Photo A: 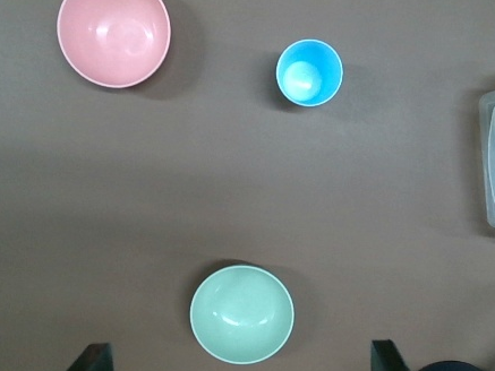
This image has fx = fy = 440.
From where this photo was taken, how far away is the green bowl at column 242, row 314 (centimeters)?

61.6 centimetres

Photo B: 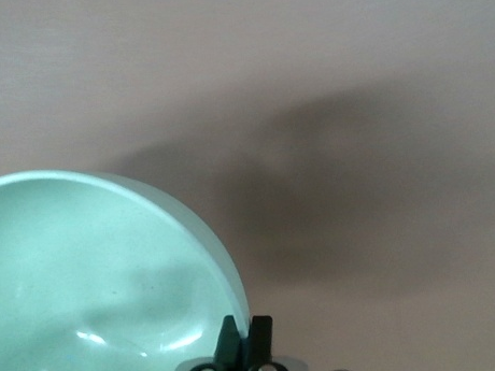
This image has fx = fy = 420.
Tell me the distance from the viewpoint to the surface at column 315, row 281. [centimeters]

27.1 centimetres

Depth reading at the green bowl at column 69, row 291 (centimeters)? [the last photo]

21.1 centimetres

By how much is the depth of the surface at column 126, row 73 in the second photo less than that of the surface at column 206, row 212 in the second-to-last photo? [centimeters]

36.0 centimetres

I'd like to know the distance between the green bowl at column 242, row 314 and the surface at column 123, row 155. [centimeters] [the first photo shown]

27.6 centimetres

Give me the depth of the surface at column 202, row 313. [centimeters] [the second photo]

20.4 centimetres

